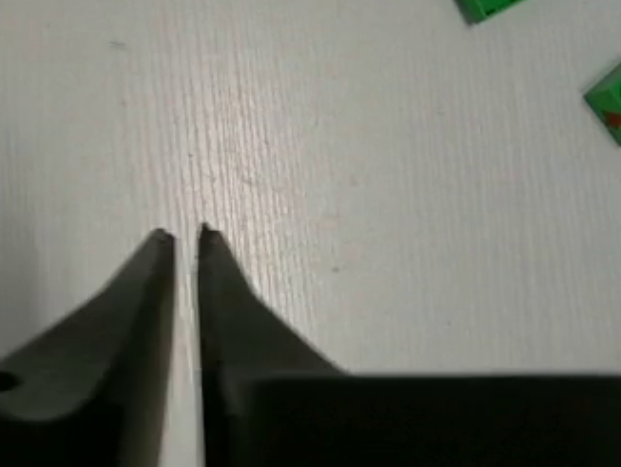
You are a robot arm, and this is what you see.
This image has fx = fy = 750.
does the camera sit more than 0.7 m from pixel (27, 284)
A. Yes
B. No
B
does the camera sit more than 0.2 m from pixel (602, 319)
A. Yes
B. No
A
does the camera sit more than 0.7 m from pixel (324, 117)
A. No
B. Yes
A
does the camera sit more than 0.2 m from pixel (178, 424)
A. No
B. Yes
B
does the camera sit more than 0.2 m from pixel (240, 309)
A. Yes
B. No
B
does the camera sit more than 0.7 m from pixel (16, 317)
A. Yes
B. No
B
